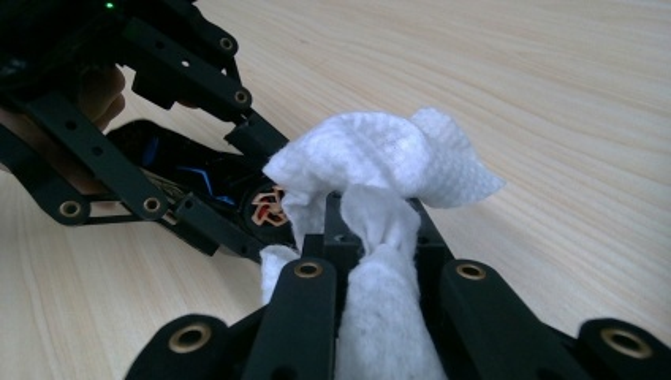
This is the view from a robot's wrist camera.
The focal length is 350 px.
- Where along the depth axis is the surface at (361,132), counting from the camera? In mm, please. Format: JSON
- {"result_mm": 95}
- Any idea how far the surface at (263,187) is from the surface at (485,279)? In mm, please. Format: JSON
- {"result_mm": 87}
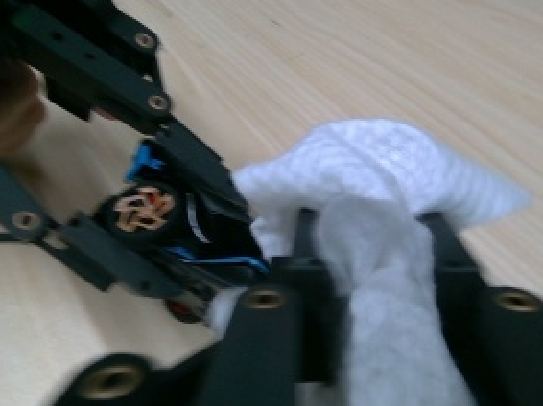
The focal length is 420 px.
- Where along the depth axis is the surface at (534,244), counting from the camera? In mm, please. Format: JSON
- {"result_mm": 185}
- Any idea how far the surface at (384,303) is from the surface at (137,255)? In mm, please. Format: JSON
- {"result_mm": 84}
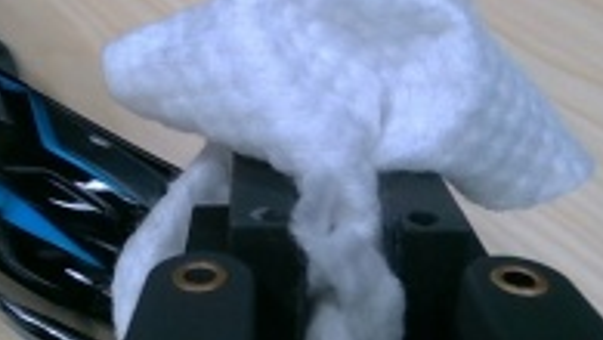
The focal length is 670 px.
- Where along the depth axis is the surface at (245,282), counting from the camera? In mm, please. Format: JSON
- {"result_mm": 69}
- Any idea how far the surface at (72,78) is from the surface at (128,63)? In mm, please. Format: JSON
- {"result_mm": 145}
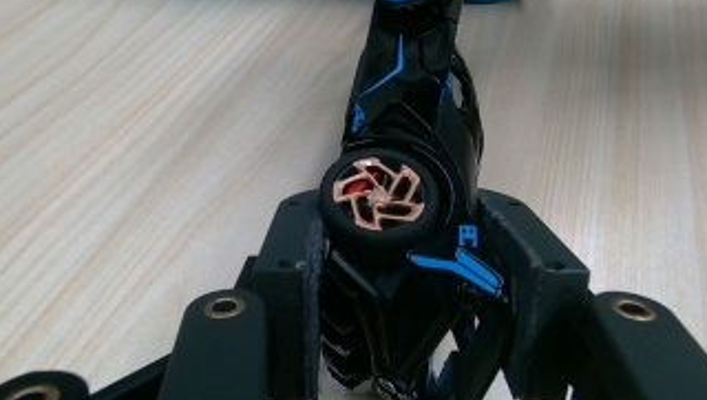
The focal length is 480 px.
- Where along the depth axis is the surface at (403,226), counting from the camera? In mm, please. Format: JSON
- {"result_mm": 84}
- Any idea how far the surface at (454,394) is from the surface at (573,54)? In mm, please. Format: JSON
- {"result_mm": 196}
